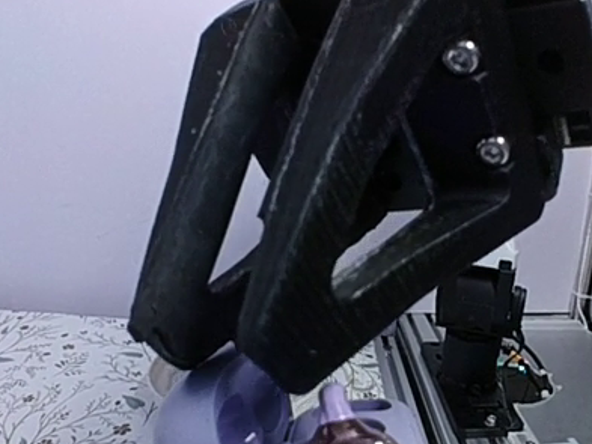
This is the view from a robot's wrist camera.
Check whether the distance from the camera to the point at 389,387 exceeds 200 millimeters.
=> Yes.
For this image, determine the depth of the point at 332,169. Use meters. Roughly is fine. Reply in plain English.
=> The point at 332,169 is at a depth of 0.07 meters.
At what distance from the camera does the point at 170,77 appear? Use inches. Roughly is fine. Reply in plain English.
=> Along the camera's viewing axis, the point at 170,77 is 27 inches out.
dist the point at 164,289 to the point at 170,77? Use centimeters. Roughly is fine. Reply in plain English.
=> The estimated distance from the point at 170,77 to the point at 164,289 is 64 centimeters.
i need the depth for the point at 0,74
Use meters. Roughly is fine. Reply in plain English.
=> The point at 0,74 sits 0.69 meters from the camera.
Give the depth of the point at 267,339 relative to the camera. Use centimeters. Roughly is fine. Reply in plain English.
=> Measured from the camera, the point at 267,339 is 6 centimeters away.
